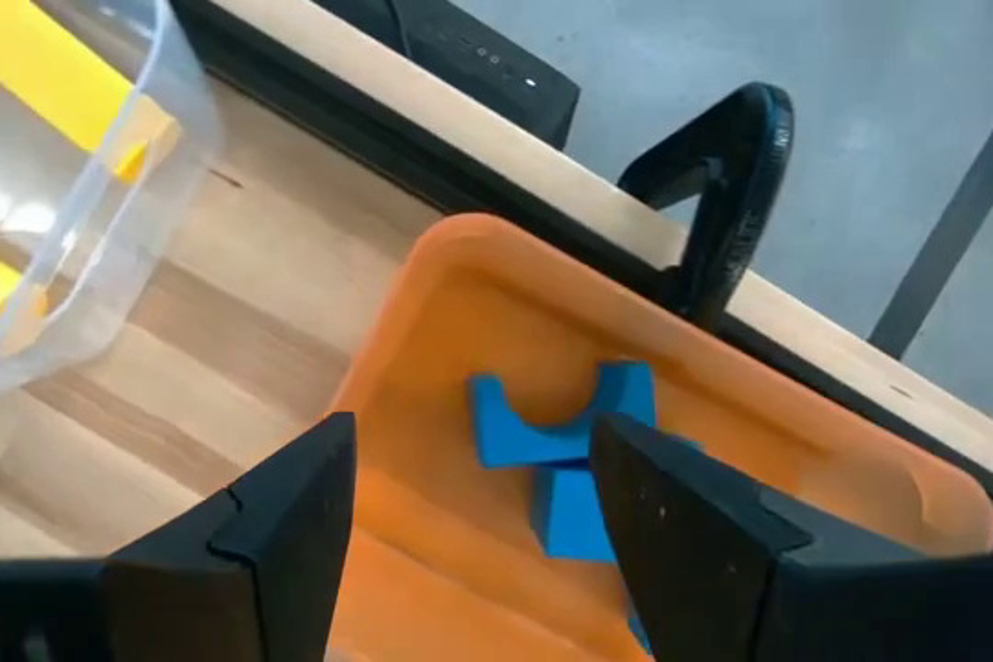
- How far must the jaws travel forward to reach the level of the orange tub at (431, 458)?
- About 10.7 centimetres
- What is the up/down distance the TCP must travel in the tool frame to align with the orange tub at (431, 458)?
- Down by 7.3 centimetres
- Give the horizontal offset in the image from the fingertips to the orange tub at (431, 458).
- Left by 0.7 centimetres
